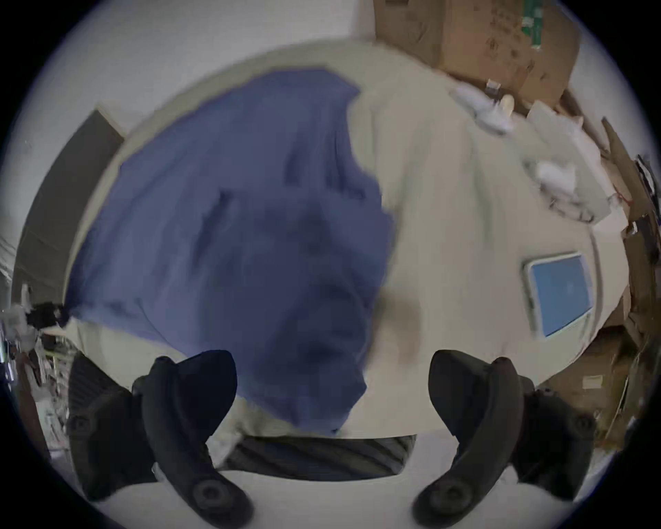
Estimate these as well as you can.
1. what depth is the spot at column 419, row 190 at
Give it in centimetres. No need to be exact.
15cm.
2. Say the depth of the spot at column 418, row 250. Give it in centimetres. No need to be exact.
14cm.
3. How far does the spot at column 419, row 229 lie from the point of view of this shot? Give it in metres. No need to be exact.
0.14m.
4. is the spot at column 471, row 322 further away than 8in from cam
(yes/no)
No.
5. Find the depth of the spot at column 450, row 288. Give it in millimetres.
128mm.
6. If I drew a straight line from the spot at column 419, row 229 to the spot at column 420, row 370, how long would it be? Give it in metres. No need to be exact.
0.11m.
